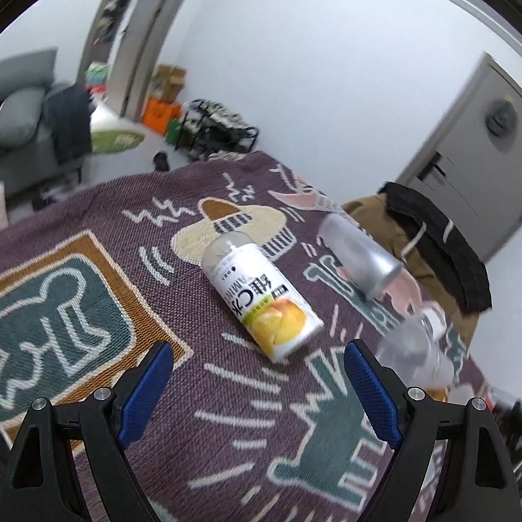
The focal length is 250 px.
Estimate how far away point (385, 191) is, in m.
0.649
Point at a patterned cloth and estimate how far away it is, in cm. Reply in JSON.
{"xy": [69, 294], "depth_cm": 18.4}
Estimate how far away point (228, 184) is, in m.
0.410
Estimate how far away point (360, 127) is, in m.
1.327
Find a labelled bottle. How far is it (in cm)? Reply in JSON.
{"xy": [272, 310], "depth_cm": 21.1}
